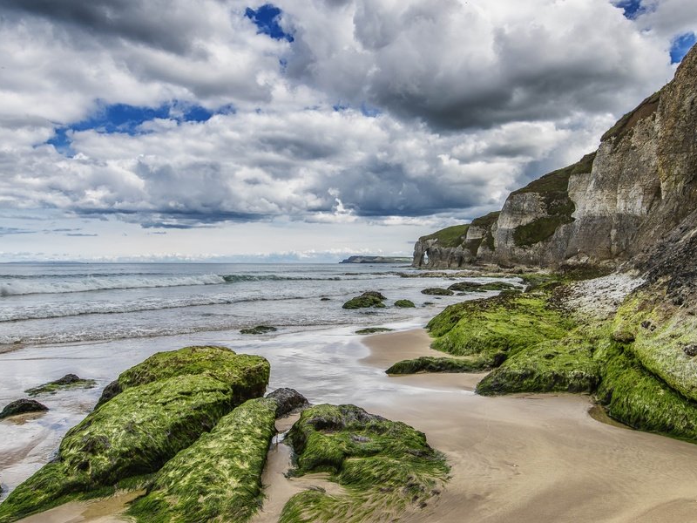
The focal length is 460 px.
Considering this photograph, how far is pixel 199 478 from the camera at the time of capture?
452cm

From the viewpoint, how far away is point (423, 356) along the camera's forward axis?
11.2m

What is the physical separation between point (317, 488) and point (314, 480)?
0.31 meters

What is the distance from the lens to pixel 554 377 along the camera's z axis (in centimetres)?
783

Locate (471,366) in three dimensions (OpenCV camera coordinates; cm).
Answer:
(277, 236, 1015)

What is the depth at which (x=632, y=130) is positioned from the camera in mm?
40042

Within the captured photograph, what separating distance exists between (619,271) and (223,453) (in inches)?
541

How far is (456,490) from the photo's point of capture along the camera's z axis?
432 cm

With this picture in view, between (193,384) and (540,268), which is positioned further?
(540,268)

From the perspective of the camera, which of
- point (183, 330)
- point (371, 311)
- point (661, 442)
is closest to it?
point (661, 442)

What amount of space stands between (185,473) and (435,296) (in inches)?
1249

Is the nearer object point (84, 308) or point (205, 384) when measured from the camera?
point (205, 384)

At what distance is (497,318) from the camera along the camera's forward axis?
484 inches

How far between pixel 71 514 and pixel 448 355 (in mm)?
9075

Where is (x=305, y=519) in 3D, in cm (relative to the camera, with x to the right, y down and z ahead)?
(-38, 231, 408)

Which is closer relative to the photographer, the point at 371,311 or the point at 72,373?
the point at 72,373

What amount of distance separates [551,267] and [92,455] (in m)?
63.3

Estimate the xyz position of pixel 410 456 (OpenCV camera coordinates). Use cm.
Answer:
(69, 215, 500)

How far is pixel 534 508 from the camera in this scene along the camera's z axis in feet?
12.7

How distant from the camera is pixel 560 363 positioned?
26.7 feet

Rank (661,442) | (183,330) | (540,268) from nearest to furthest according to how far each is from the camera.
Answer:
(661,442) → (183,330) → (540,268)

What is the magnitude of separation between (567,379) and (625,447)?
260 cm

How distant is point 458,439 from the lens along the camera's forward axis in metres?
5.79
